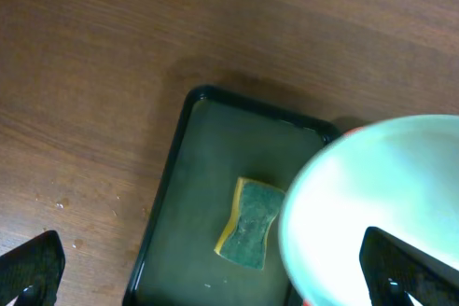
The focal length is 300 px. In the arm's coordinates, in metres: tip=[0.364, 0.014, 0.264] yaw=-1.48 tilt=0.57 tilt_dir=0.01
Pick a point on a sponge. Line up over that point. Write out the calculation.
Sponge: at (257, 199)
Where the gripper would land: (199, 190)
Error right in the image ≈ 0.066 m
Error up in the image ≈ -0.008 m
Image right, in the arm's axes = (cos(yaw), sin(yaw)) = (cos(-1.48), sin(-1.48)) = (0.091, -0.996)
Image up, in the arm's axes = (-sin(yaw), cos(yaw)) = (0.996, 0.091)
Move = error right × image right + error up × image up = 0.066 × (0.091, -0.996) + (-0.008) × (0.996, 0.091) = (-0.002, -0.066) m
Goal = tip + move = (0.364, 0.014) + (-0.002, -0.066) = (0.362, -0.052) m
Length of the move = √((-0.002)² + (-0.066)²) = 0.066 m
Already lined up (within 0.02 m)? 0.066 ≥ 0.02, so no
